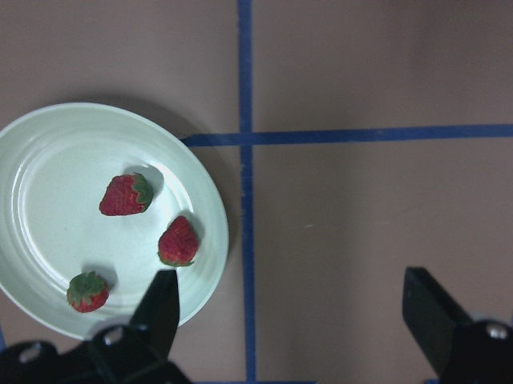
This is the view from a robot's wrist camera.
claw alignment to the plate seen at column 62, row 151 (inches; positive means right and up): -6.9, +1.6
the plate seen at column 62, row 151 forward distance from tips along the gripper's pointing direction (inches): 5.9
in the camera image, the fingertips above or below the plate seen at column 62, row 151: below
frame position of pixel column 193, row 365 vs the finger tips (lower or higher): lower
